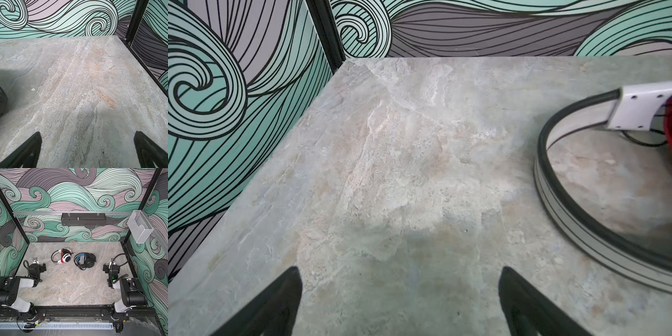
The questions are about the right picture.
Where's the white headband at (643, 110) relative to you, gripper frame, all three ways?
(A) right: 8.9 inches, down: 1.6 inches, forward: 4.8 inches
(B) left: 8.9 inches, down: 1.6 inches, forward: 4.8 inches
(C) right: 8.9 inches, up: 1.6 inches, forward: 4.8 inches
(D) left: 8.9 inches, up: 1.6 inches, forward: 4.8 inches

(C) right: 8.9 inches, up: 1.6 inches, forward: 4.8 inches

